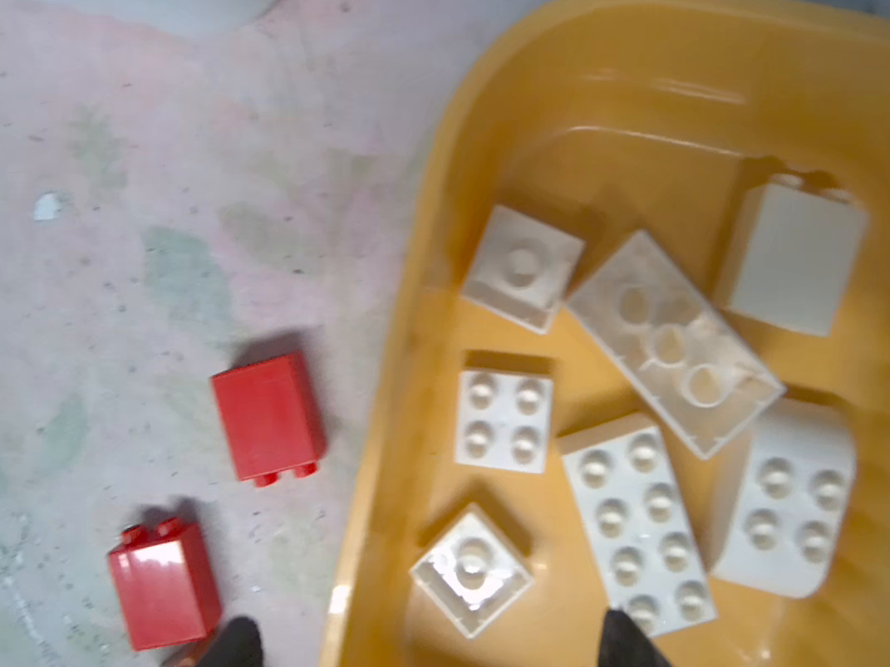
> If the robot grabbed at the view's centre and missed the red lego seen at (x=270, y=415), which way should the next attempt move, left or right?
left
> Suppose each object is pasted where the other one was. Is the white lego seen at (x=641, y=308) now to the right or left of the red lego seen at (x=270, y=415)?
left
> If the robot kept only the left half of the image, would the white lego seen at (x=641, y=308) still be visible?
no
